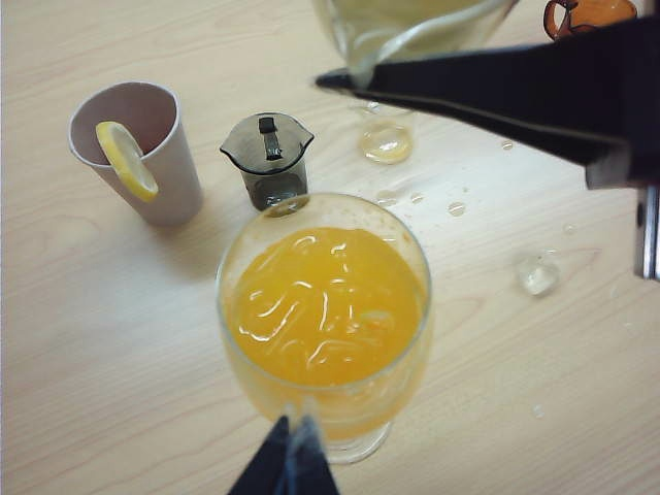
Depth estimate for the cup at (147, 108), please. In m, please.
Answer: Roughly 0.345 meters
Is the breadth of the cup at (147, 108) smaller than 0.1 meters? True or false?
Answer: True
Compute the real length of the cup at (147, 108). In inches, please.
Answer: Roughly 4.1 inches
